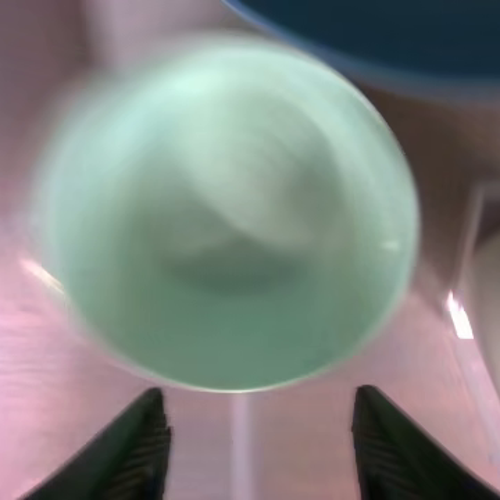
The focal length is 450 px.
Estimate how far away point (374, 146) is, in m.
0.17
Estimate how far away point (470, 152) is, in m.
0.18
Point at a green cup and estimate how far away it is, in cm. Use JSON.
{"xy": [225, 202], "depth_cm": 19.1}
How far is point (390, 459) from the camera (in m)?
0.07
